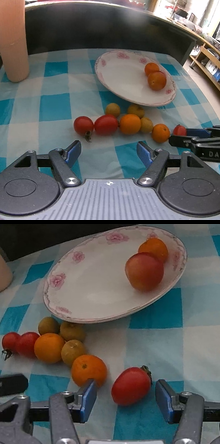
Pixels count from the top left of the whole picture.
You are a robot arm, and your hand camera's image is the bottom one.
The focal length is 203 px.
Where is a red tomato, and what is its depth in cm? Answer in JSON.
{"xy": [131, 386], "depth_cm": 15.4}
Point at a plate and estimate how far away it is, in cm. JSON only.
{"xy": [97, 300], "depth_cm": 24.1}
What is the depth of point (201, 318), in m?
0.193
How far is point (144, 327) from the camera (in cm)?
20.7
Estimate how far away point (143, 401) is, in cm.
16.4
